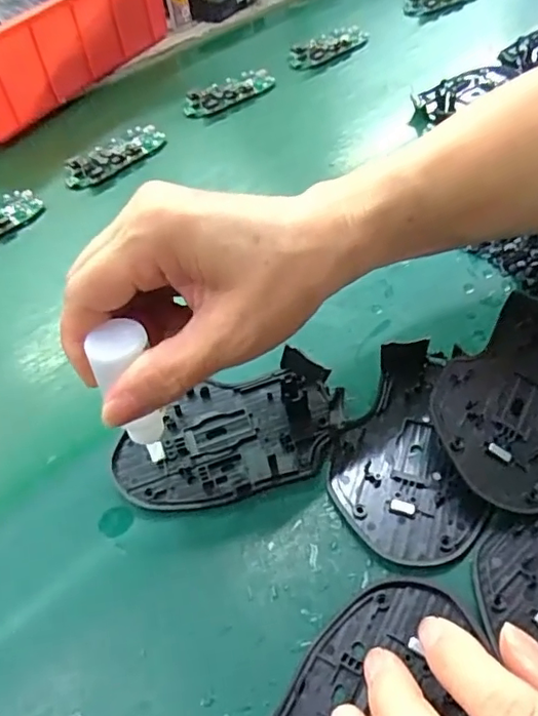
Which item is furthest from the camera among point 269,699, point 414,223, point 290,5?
point 290,5

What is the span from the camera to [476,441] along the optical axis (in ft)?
0.856

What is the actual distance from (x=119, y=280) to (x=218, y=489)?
0.114 metres

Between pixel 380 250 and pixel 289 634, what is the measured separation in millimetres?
161

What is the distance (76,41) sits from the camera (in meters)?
0.564

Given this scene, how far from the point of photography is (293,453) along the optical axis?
0.917ft

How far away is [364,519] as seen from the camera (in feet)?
0.840

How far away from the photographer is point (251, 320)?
209 millimetres

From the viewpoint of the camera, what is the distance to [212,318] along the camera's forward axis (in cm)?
20.9

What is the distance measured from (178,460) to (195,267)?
0.371 ft

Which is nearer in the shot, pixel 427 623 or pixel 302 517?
pixel 427 623

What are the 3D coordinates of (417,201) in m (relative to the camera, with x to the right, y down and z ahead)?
(0.061, -0.064, 0.234)

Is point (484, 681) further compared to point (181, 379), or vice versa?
point (181, 379)

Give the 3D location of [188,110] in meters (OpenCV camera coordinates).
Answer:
(-0.077, -0.238, 0.548)

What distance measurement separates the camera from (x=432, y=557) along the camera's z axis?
24.3 centimetres

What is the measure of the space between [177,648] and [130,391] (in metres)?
0.108

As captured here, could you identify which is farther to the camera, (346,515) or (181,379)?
(346,515)

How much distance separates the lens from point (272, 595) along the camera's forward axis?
9.47 inches

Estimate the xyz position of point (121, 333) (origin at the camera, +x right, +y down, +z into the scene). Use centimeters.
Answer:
(-5.7, -0.9, 22.3)

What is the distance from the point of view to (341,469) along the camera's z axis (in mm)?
273

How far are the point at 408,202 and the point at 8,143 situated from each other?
1.467ft

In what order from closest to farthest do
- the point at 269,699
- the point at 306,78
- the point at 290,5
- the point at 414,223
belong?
the point at 269,699 → the point at 414,223 → the point at 306,78 → the point at 290,5

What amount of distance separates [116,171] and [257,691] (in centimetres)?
41.2
